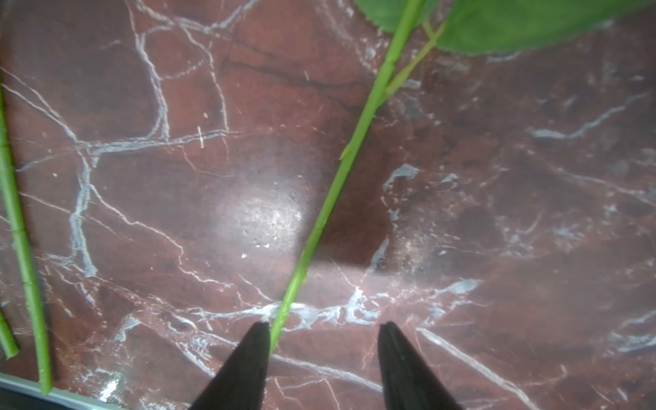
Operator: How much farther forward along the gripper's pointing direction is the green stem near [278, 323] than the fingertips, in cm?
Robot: 2.7
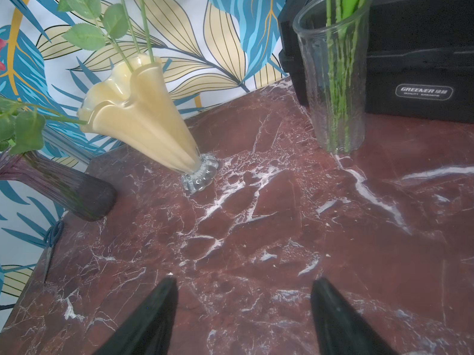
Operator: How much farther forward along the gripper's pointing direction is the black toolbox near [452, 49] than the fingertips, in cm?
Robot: 19.6
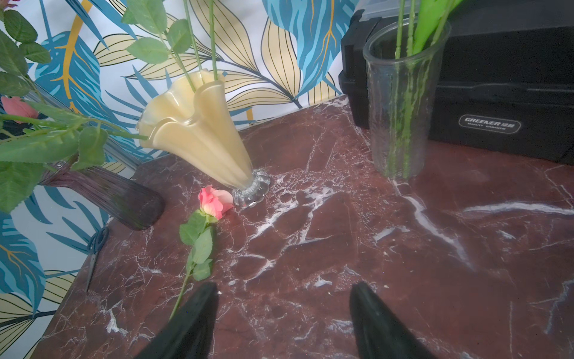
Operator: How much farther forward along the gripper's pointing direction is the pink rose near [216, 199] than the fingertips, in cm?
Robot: 28.5
